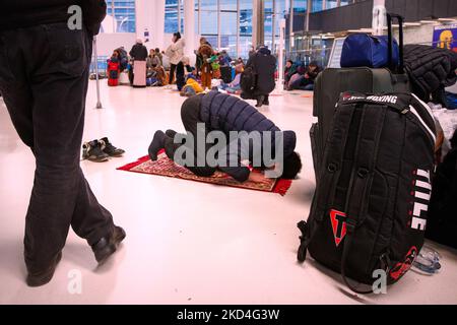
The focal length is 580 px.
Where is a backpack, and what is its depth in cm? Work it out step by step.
Location: (373, 188)
Endpoints: (350, 287), (393, 94)
Size in pixels = sqrt((393 - 350)^2 + (287 - 94)^2) = 198 px
Physical size: about 69.8 cm
Distance from the camera = focal length * physical size / size in pixels = 580 * 69.8 / 198 = 204.5 cm
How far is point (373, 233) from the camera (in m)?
2.011
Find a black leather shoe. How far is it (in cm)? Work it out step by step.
Location: (108, 245)
Endpoints: (95, 258), (123, 230)
Size in pixels = sqrt((123 - 95)^2 + (258 - 230)^2) = 40 px
Physical size: about 15.2 cm
Distance from the camera = focal length * physical size / size in pixels = 580 * 15.2 / 40 = 220.4 cm
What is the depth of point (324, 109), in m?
2.558
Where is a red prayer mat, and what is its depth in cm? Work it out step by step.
Location: (187, 175)
Endpoints: (120, 167), (286, 189)
Size in pixels = sqrt((286 - 120)^2 + (189 - 167)^2) = 167 px
Physical size: about 102.1 cm
Distance from the camera = focal length * physical size / size in pixels = 580 * 102.1 / 167 = 354.6 cm
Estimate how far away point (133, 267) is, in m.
2.196
